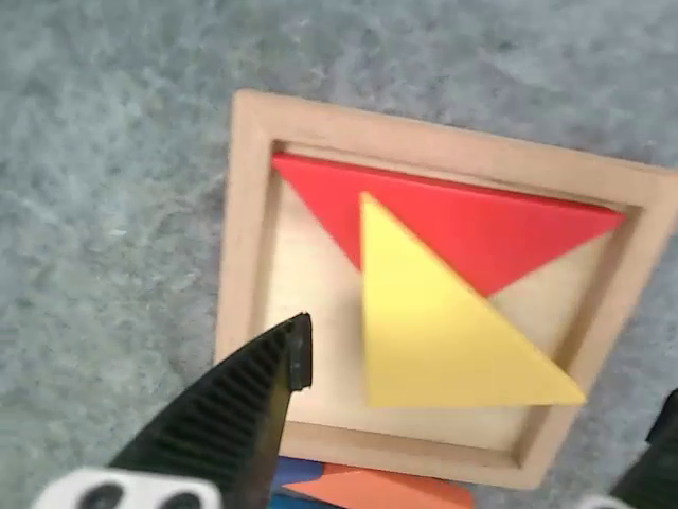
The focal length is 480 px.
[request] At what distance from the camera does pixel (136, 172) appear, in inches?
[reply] About 5.2 in.
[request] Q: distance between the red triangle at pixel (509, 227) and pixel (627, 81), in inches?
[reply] About 1.9 in.
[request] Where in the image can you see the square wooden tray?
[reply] (245, 212)
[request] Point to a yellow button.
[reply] No yellow button visible.
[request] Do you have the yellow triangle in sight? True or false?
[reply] True.
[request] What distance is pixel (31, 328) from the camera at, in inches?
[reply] About 6.1 in.
